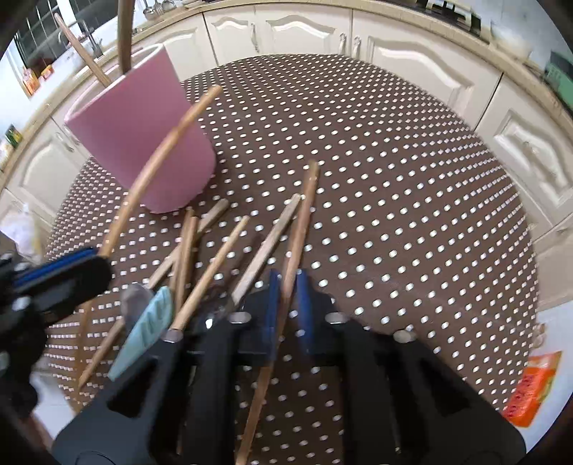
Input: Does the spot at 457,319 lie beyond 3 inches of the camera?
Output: Yes.
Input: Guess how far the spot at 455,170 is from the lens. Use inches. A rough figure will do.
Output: 6 inches.
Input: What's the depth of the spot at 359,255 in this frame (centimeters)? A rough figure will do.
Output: 13 centimeters.
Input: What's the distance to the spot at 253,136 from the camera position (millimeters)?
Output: 184 millimeters.
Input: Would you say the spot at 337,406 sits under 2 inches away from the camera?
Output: No.
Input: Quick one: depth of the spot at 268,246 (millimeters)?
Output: 133 millimeters.
